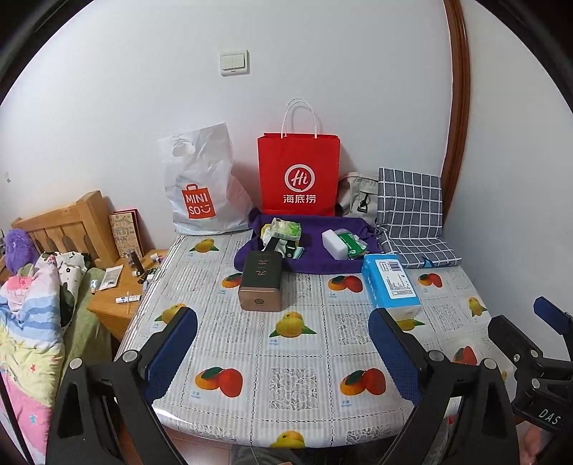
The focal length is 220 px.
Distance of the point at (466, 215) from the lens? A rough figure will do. Estimated at 61 cm.
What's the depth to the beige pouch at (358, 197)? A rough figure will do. Roughly 65 cm.
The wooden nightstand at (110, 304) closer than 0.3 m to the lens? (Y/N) N.
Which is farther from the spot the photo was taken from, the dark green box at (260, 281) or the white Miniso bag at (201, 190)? It's the white Miniso bag.
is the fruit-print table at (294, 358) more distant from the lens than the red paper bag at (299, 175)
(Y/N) N.
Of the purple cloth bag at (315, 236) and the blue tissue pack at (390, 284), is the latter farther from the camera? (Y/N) N.
